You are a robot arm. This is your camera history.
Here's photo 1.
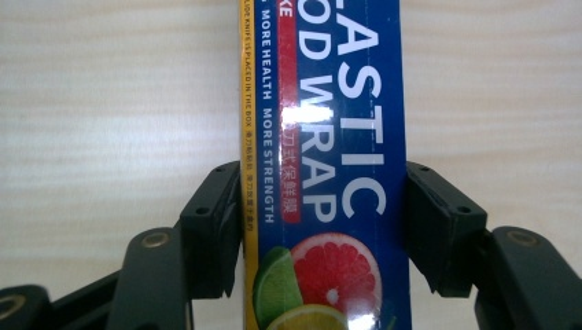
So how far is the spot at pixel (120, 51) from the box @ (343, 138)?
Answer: 10.6 centimetres
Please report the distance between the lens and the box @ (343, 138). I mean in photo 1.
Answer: 8.6 centimetres
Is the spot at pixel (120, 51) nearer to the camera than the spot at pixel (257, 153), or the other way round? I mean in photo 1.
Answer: the spot at pixel (257, 153)
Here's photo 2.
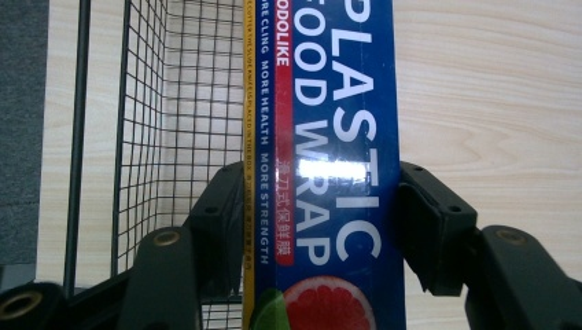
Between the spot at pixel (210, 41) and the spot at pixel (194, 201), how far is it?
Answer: 13.0 centimetres
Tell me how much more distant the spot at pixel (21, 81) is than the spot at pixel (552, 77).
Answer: 52.1 centimetres
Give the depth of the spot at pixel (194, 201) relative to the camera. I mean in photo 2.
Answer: 24.2 centimetres
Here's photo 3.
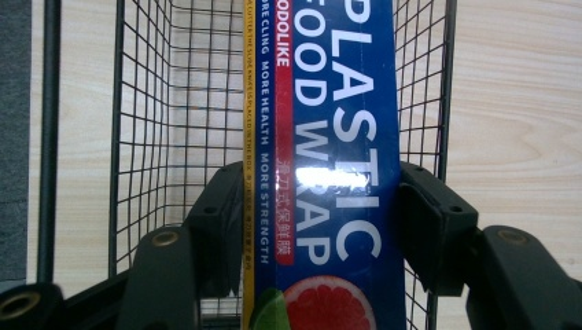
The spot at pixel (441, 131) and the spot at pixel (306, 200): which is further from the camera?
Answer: the spot at pixel (441, 131)
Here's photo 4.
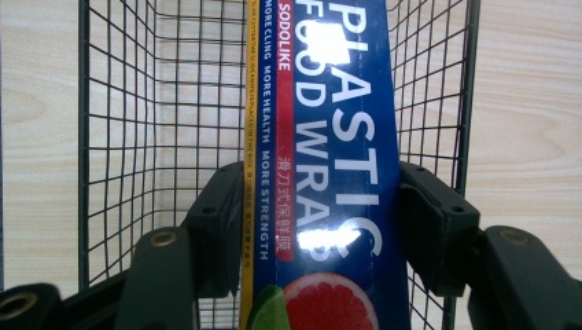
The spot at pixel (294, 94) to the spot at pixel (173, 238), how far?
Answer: 5.1 centimetres
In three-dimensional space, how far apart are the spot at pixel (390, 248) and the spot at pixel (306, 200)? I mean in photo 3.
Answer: 2.9 centimetres
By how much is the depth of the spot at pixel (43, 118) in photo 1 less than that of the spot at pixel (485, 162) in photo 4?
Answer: 8.9 centimetres
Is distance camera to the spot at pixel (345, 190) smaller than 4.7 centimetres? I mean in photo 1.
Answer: no
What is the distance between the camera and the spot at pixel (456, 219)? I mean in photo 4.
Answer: 7.0 centimetres
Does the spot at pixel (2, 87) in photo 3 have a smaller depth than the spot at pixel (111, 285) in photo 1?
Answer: no
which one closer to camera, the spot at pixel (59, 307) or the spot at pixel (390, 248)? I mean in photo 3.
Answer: the spot at pixel (59, 307)
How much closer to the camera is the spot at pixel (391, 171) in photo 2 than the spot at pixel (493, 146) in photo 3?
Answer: 14.1 centimetres
